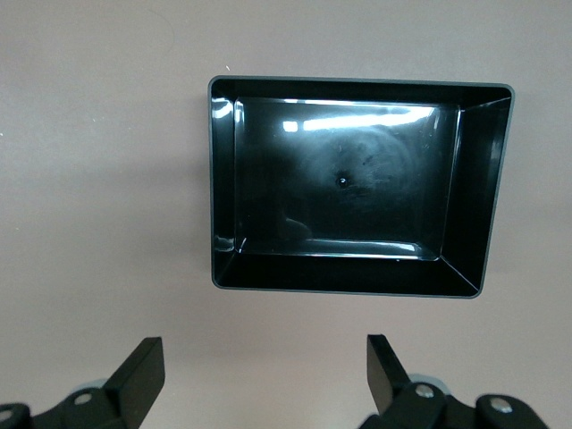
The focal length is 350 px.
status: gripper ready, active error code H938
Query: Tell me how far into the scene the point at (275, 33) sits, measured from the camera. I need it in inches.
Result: approximately 17.5 inches
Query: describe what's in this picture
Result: an empty glossy black tray sits on a plain light surface, with the two black fingers of a gripper reaching in from the bottom edge.
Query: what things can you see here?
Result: a shiny black tray on a pale surface and two dark gripper fingers at the bottom.
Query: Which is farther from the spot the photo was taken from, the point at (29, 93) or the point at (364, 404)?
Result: the point at (364, 404)
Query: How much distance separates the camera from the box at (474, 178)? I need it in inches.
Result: approximately 16.9 inches
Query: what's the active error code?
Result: H938
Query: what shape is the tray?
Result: roughly rectangular with rounded corners
